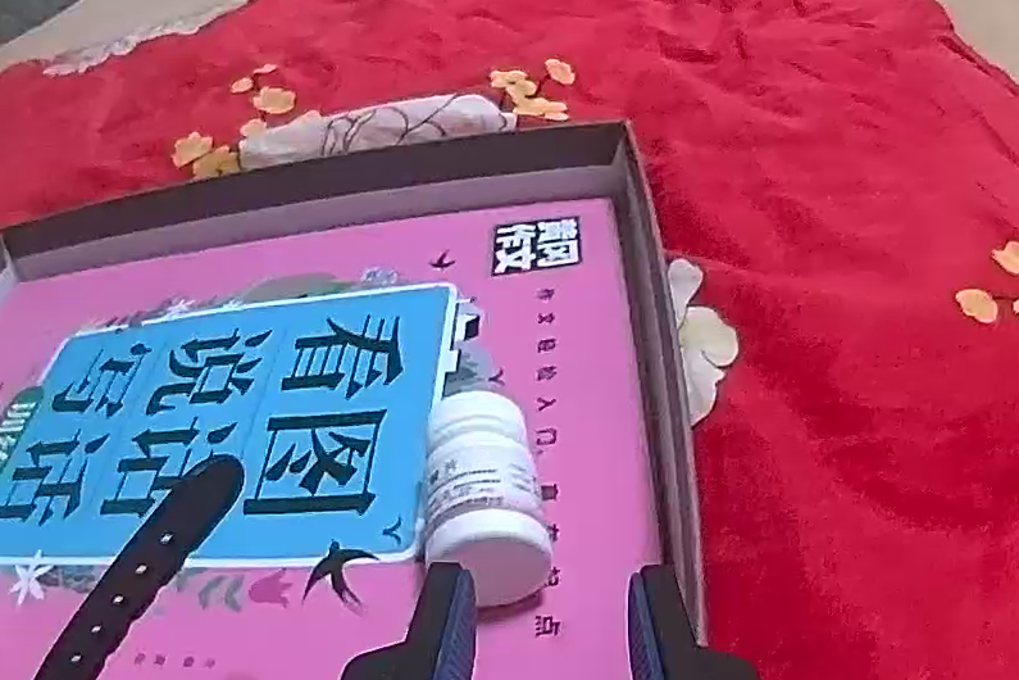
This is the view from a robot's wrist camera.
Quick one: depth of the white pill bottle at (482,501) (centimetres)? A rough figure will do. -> 16 centimetres
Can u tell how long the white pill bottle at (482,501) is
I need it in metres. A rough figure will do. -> 0.05 metres
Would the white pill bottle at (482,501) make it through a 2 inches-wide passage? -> yes
